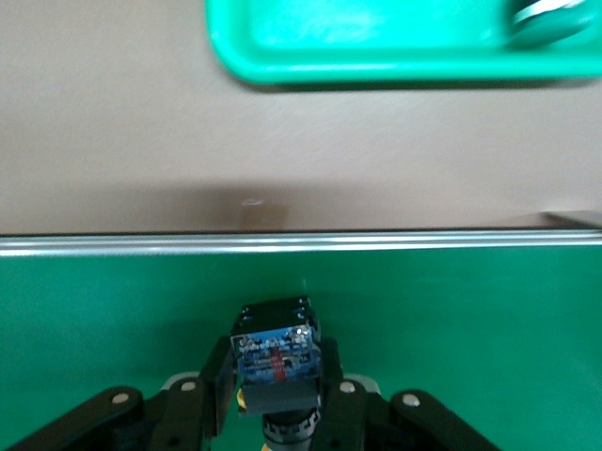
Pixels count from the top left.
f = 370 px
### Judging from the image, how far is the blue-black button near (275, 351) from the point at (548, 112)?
227 millimetres

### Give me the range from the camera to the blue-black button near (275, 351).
147 millimetres

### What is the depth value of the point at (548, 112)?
232 millimetres

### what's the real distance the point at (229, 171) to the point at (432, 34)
149 millimetres

